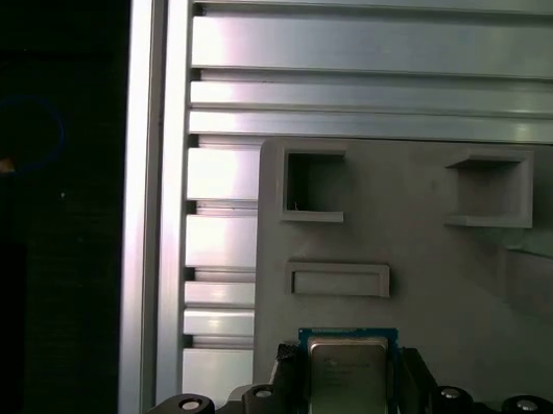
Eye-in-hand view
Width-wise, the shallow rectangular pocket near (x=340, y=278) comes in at 2 cm.
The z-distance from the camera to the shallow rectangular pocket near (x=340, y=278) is 23 cm.
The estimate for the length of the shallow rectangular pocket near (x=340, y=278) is 6 cm.
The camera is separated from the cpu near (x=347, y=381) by 15 cm.
